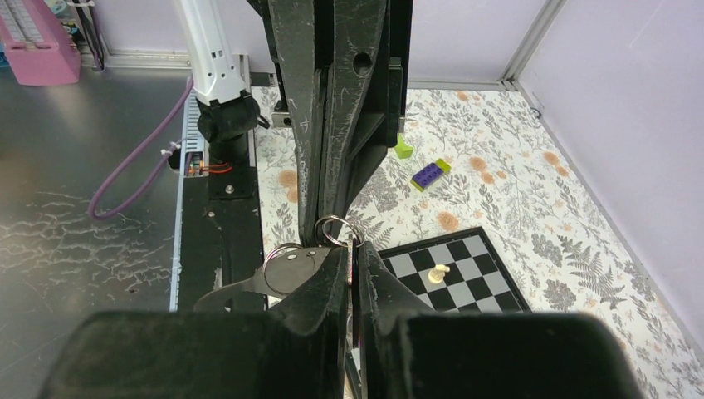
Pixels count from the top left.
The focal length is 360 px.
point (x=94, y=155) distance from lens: 23.8 inches.
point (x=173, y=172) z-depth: 24.2 inches.
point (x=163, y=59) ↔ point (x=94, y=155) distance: 11.2 inches.
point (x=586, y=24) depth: 31.3 inches.
